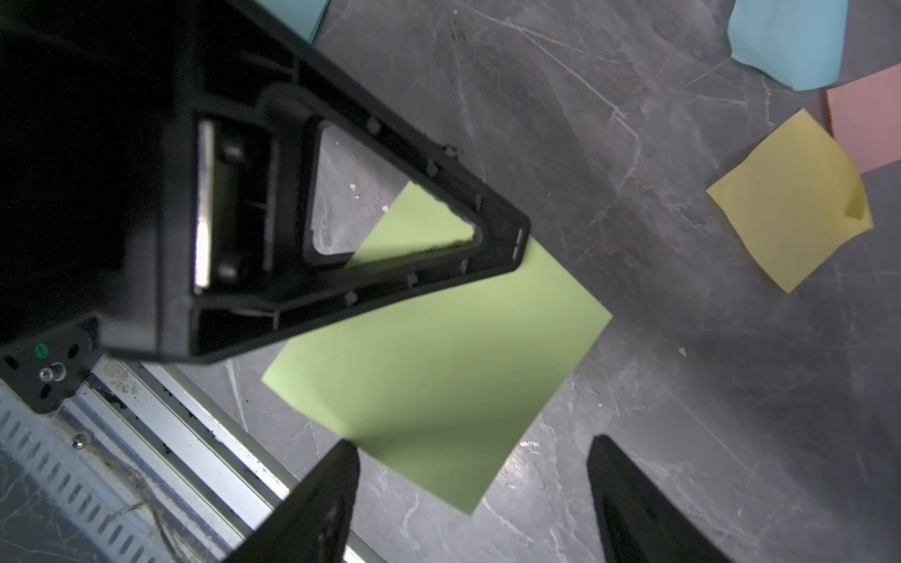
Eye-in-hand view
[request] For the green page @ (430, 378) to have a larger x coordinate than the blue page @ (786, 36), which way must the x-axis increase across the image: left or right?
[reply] left
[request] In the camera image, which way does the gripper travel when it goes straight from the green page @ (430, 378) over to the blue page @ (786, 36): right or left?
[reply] right
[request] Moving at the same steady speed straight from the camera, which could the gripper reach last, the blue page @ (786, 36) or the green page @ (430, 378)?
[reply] the blue page
